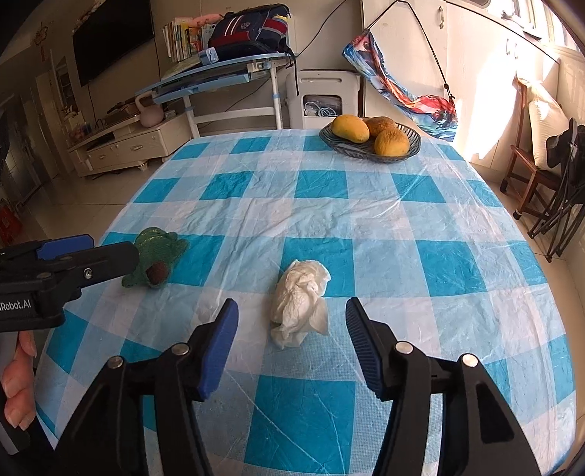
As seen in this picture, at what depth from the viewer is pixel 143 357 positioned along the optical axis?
121 mm

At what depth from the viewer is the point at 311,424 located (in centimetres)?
9.3

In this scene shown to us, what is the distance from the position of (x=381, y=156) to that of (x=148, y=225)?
28.6cm

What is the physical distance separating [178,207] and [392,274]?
22.8 centimetres

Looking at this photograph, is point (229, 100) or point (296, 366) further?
point (229, 100)

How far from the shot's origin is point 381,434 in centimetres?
8.2

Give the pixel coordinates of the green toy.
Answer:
(158, 259)

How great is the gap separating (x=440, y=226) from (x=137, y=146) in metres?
1.73

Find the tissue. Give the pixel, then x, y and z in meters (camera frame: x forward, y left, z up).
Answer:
(300, 302), at (0.128, -0.004, -0.036)

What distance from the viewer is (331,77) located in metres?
0.91

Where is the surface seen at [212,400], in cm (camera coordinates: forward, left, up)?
(10.4, 4.6, -9.3)

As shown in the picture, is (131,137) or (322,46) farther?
(131,137)

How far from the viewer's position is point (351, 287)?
0.15 m

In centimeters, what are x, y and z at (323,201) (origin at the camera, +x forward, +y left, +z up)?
(22.4, -3.0, 3.5)

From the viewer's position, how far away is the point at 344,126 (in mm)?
307

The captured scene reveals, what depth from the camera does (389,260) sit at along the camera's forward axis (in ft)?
0.55

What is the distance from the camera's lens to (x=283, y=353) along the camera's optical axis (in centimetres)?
12.5

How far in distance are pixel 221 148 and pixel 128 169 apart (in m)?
1.75

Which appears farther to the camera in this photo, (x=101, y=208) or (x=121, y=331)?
(x=101, y=208)

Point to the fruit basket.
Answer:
(370, 137)
